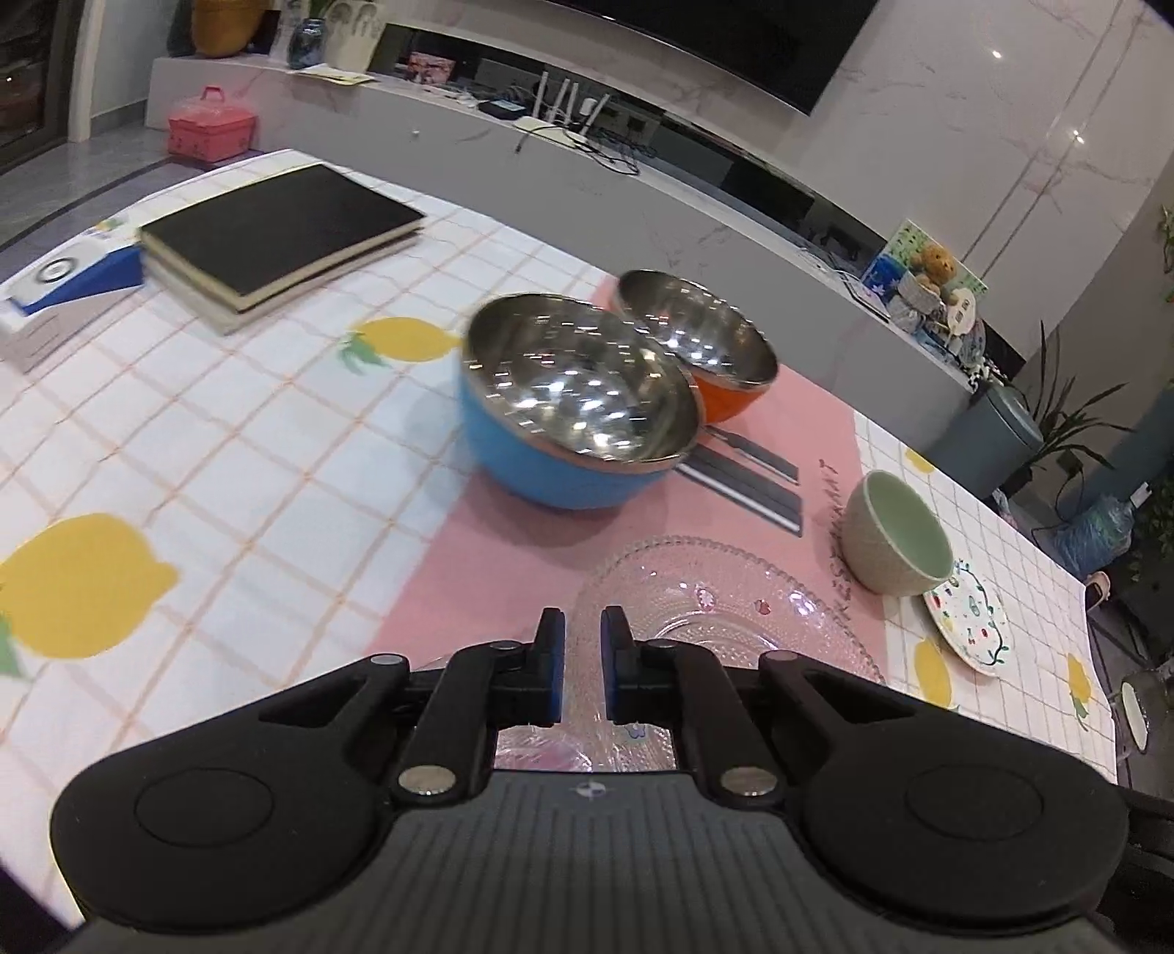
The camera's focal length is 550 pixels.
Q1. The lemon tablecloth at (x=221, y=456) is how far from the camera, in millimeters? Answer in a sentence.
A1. From where the picture was taken, the lemon tablecloth at (x=221, y=456) is about 242 millimeters away.

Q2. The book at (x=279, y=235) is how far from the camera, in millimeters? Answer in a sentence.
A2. From where the picture was taken, the book at (x=279, y=235) is about 343 millimeters away.

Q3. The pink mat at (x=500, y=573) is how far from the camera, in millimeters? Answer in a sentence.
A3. From where the picture was taken, the pink mat at (x=500, y=573) is about 270 millimeters away.

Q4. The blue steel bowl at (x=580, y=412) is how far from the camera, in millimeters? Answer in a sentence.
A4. From where the picture was taken, the blue steel bowl at (x=580, y=412) is about 310 millimeters away.

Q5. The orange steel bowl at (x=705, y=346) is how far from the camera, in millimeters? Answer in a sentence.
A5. From where the picture was taken, the orange steel bowl at (x=705, y=346) is about 404 millimeters away.

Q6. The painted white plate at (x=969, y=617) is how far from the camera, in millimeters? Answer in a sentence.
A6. From where the picture was taken, the painted white plate at (x=969, y=617) is about 407 millimeters away.

